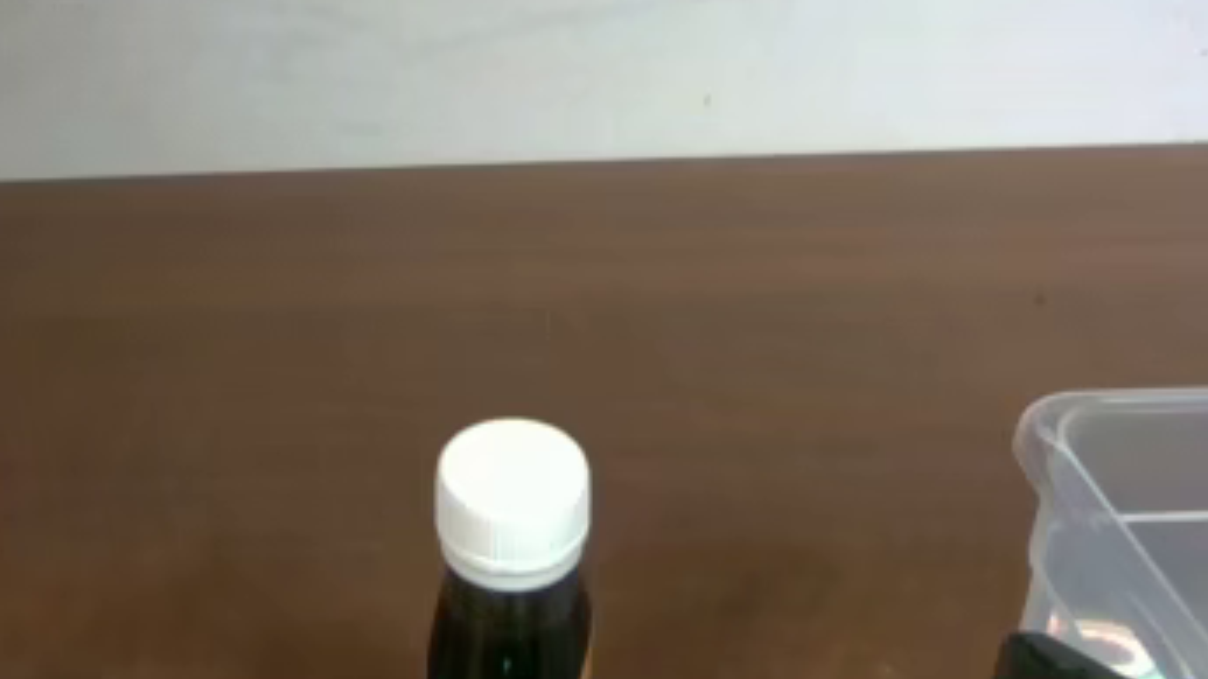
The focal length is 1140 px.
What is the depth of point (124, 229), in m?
0.573
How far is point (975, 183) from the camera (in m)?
0.586
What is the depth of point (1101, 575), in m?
0.212
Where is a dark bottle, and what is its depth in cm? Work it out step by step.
Position in the image: (512, 635)
Edges: (432, 658), (586, 664)
Apparent size = sqrt((586 - 432)^2 + (664 - 658)^2) = 154 px
Actual size: about 3.1 cm
Distance from the camera = focal length * actual size / apparent size = 1140 * 3.1 / 154 = 22.9 cm
